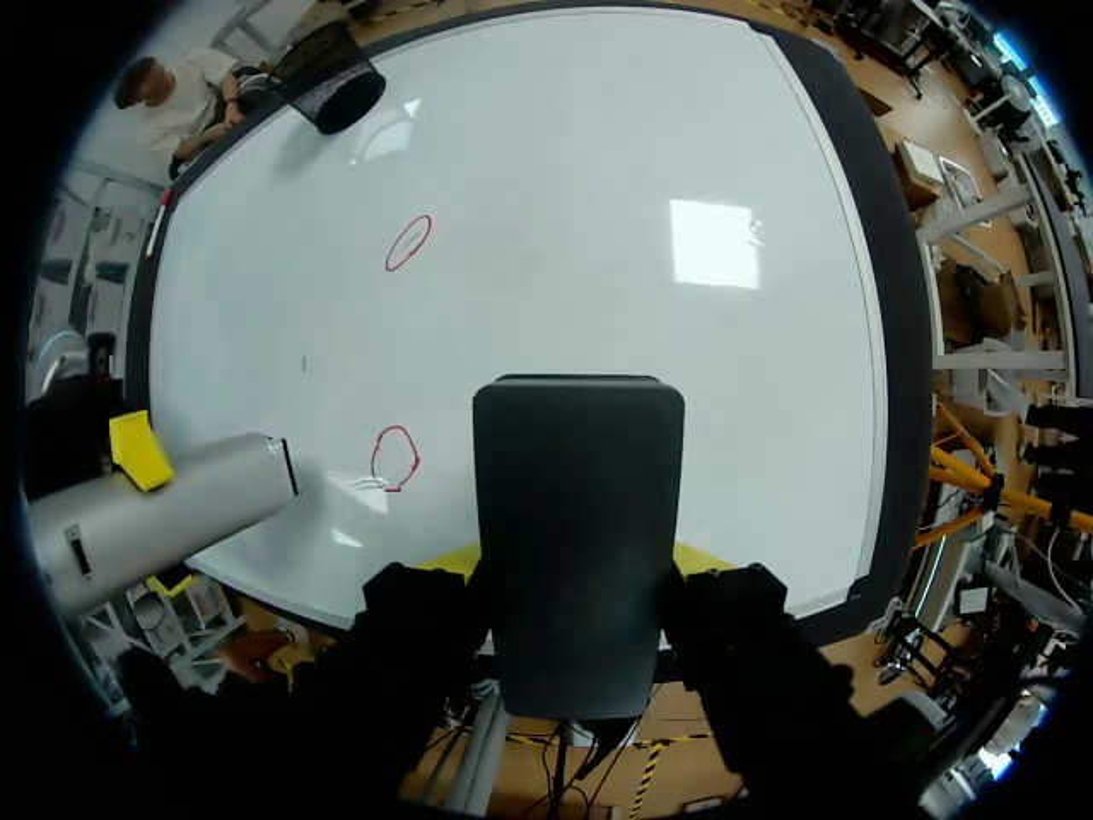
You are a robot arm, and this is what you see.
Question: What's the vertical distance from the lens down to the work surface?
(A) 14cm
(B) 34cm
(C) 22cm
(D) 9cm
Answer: (C)

